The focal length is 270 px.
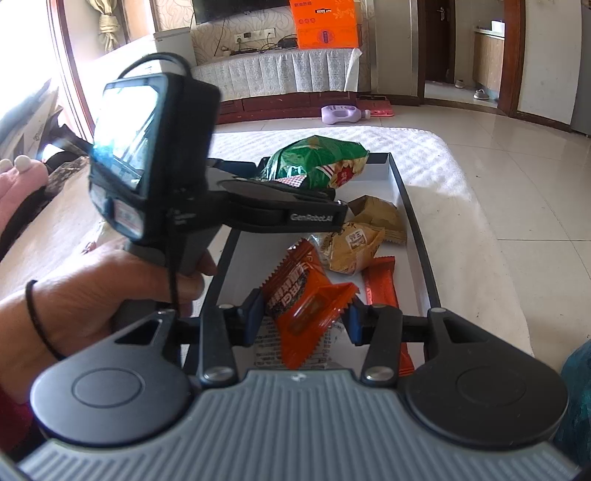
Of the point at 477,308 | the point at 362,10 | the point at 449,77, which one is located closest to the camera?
the point at 477,308

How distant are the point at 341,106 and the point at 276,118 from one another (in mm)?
504

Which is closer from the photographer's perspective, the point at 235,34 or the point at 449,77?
the point at 235,34

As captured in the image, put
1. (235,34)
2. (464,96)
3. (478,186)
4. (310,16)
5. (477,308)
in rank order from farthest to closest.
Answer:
1. (464,96)
2. (235,34)
3. (310,16)
4. (478,186)
5. (477,308)

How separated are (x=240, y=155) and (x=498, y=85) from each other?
308.1 centimetres

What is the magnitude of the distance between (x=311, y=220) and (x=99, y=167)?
0.467 feet

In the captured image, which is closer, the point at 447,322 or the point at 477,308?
the point at 447,322

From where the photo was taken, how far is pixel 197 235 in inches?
6.04

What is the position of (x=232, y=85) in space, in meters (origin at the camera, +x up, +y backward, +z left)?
(1.043, -1.783, 0.507)

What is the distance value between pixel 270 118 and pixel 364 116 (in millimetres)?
698

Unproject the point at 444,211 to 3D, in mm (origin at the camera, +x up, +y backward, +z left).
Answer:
(19, -300, -175)

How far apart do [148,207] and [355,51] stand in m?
1.806

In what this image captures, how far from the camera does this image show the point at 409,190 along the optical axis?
340mm

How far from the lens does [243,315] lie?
10.1cm

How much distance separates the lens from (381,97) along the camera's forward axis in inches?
78.08

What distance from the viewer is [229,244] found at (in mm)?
249

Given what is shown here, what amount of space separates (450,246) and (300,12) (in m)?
1.786

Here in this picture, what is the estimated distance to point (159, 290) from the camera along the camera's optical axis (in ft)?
0.467

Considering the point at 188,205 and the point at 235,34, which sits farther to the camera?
the point at 235,34

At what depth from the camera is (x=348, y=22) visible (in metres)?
1.347

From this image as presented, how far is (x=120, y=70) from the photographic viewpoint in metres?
1.502

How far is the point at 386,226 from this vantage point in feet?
0.854

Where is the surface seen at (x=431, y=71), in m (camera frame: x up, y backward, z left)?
(1.984, -2.803, -1.684)
